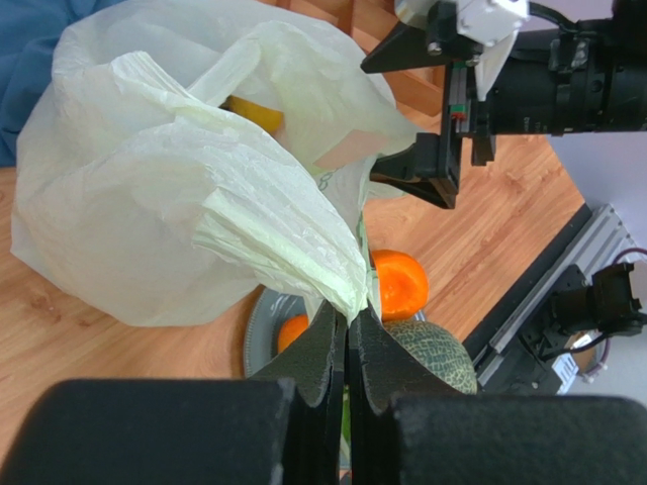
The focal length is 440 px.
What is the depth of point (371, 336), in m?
0.10
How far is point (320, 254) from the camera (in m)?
0.13
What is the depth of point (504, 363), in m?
0.58
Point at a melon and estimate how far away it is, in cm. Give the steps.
Location: (423, 337)
Opposite edges: (401, 320), (477, 383)
Size in the image = √((477 − 401)² + (383 − 320)²) = 99 px
Physical size ≈ 8.6 cm
Distance = focal length × physical size ÷ size in the image = 440 × 8.6 ÷ 99 = 38.2 cm
